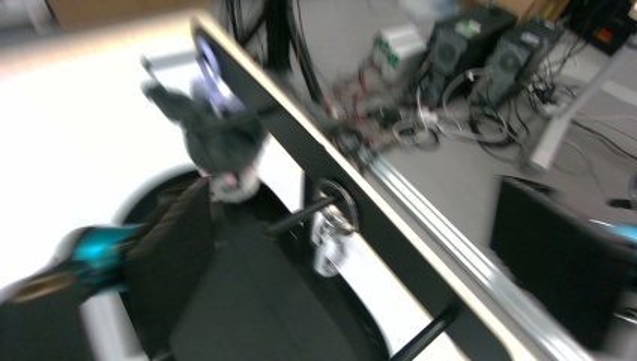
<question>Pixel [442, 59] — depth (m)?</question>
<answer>1.315 m</answer>
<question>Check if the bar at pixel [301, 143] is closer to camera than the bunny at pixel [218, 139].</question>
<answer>yep</answer>
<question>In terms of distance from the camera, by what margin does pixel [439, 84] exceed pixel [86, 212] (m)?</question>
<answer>1.049 m</answer>
